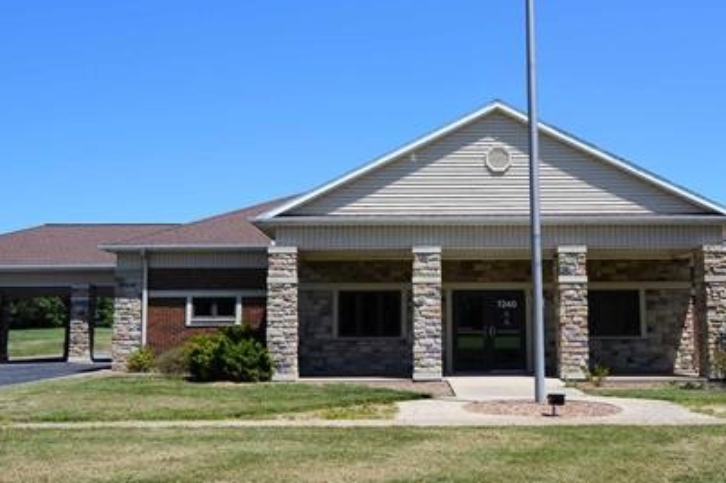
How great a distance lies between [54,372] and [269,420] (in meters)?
15.5

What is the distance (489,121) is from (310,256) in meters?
6.39

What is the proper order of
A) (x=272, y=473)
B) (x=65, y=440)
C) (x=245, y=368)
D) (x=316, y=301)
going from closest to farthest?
(x=272, y=473) < (x=65, y=440) < (x=245, y=368) < (x=316, y=301)

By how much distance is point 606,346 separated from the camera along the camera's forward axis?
953 inches

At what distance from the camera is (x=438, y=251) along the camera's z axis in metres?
21.5

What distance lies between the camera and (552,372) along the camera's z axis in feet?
76.4

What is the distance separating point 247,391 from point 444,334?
8.05m

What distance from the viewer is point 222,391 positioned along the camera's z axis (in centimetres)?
1819

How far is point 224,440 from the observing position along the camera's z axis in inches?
434

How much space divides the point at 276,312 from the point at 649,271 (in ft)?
36.6

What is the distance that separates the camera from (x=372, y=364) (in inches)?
971

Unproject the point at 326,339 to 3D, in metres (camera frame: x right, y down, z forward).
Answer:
(-1.07, 2.94, 24.85)

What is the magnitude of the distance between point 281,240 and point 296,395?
5.87 meters

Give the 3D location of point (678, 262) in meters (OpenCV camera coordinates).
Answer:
(9.45, 0.62, 24.27)

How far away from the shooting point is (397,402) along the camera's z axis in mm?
16063

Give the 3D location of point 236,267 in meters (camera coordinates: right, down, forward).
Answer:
(-3.87, 0.81, 25.80)

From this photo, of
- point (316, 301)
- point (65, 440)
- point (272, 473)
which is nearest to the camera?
point (272, 473)

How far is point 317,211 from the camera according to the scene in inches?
866

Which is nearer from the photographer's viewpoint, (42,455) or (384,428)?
(42,455)

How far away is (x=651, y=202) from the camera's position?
2134cm

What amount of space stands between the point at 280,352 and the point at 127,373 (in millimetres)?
5266

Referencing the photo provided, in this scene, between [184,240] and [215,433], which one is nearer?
[215,433]

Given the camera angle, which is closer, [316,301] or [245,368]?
[245,368]
